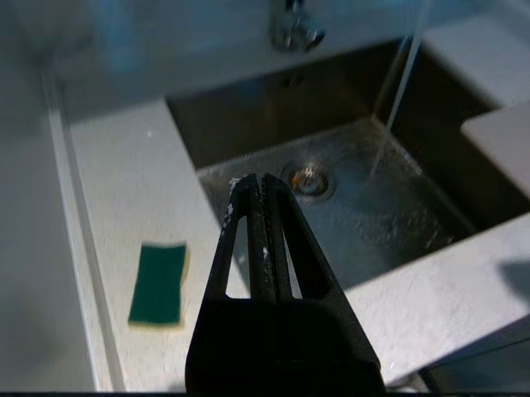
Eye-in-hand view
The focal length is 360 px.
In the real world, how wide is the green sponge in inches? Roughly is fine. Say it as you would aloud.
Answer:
two inches
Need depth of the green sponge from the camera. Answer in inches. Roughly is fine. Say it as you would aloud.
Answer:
seventeen inches
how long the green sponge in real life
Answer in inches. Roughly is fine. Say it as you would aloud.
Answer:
four inches
